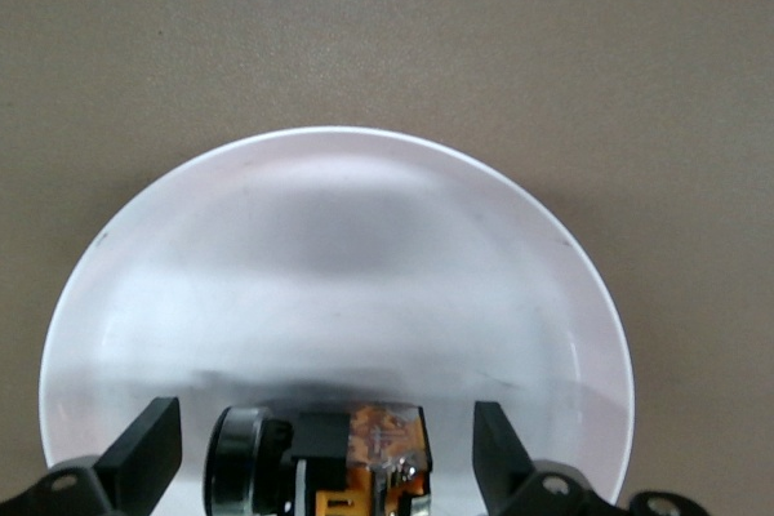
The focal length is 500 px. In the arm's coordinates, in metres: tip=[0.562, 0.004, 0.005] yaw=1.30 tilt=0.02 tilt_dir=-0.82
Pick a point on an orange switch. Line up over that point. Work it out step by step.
Orange switch: pixel (357, 505)
Where the gripper would land: (331, 413)
Error right in the image: about 0.009 m
Error up in the image: about -0.010 m
Image right, in the arm's axes = (cos(yaw), sin(yaw)) = (cos(1.30), sin(1.30)) = (0.267, 0.964)
Image up, in the arm's axes = (-sin(yaw), cos(yaw)) = (-0.964, 0.267)
Move = error right * image right + error up * image up = 0.009 * (0.267, 0.964) + (-0.010) * (-0.964, 0.267) = (0.012, 0.006) m
New position = tip + move = (0.562, 0.004) + (0.012, 0.006) = (0.574, 0.010) m
Distance to move = sqrt(0.012^2 + 0.006^2) = 0.013 m
Lined up to begin with (within 0.02 m)? 0.013 < 0.02, so yes
